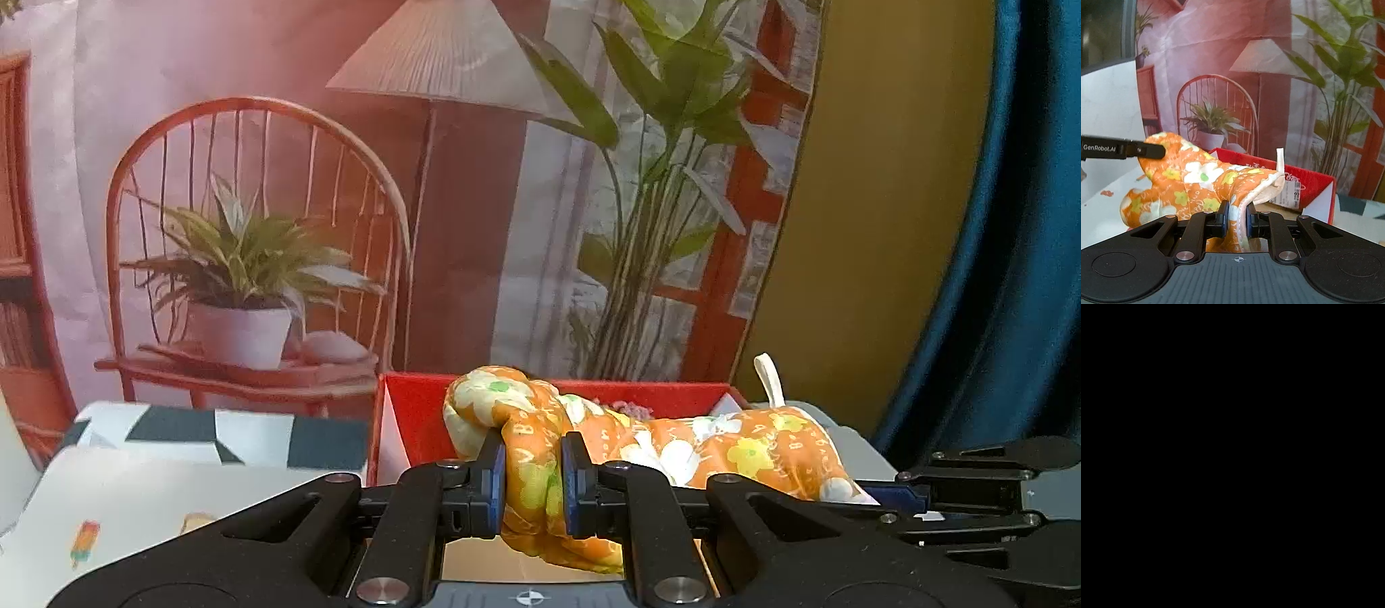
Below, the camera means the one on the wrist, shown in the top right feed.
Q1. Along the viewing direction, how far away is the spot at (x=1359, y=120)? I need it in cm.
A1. 44.2

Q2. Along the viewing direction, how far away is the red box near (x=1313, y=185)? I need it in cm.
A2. 34.6

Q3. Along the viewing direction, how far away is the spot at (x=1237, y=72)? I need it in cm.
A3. 58.6

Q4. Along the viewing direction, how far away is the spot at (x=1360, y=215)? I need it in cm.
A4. 36.1

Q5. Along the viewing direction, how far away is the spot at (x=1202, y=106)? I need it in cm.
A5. 72.0

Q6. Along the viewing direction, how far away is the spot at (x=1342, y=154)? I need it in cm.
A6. 51.2

